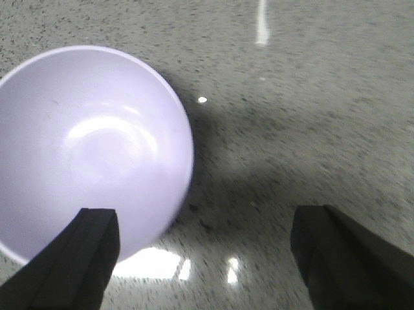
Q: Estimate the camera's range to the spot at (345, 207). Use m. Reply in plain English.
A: In camera coordinates, the spot at (345, 207) has a depth of 0.239m.
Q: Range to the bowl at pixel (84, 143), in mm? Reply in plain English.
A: In this image, the depth of the bowl at pixel (84, 143) is roughly 230mm.
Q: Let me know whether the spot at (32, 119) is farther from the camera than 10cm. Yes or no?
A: yes
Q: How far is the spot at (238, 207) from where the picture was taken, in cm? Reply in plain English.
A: The estimated depth of the spot at (238, 207) from the camera is 23.9cm.
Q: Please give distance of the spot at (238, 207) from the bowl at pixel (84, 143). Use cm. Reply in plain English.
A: A straight line from the spot at (238, 207) to the bowl at pixel (84, 143) would be 12.2cm long.
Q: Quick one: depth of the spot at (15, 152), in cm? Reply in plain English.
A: The camera sees the spot at (15, 152) at a depth of 20.9cm.
